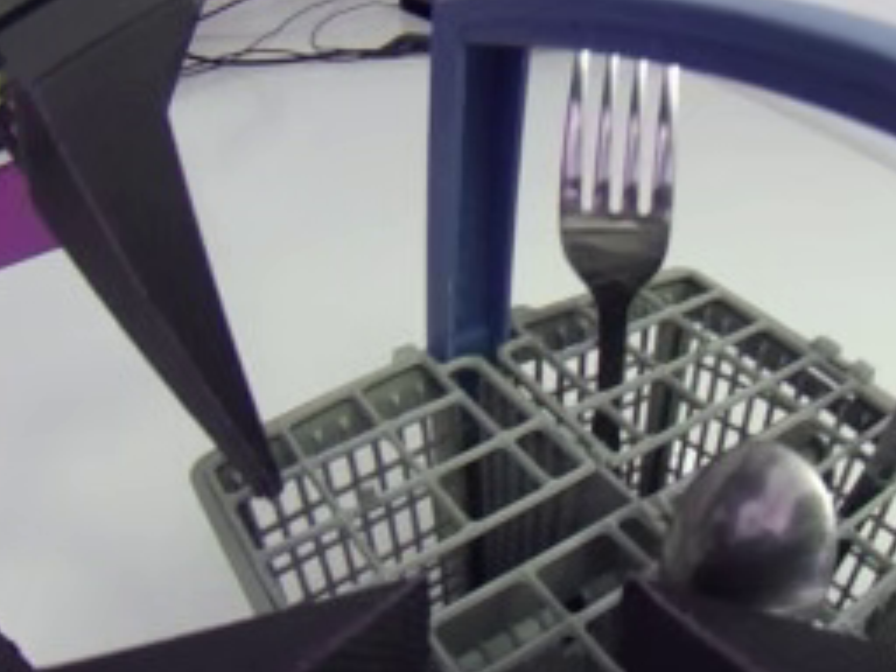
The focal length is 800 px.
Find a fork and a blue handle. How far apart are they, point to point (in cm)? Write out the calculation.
Fork: pixel (617, 145), depth ~ 15.6 cm
Blue handle: pixel (470, 218), depth ~ 16.4 cm
Offset in the image plane ~ 3.3 cm
Depth offset = 16.4 - 15.6 = 0.8 cm
Total distance = sqrt(offset in the image plane**2 + depth offset**2) = sqrt(3.3**2 + 0.8**2) = 3.4 cm
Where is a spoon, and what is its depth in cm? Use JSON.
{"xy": [750, 530], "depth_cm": 9.9}
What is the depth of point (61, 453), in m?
0.33
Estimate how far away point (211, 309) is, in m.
0.12
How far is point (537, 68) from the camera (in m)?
0.79
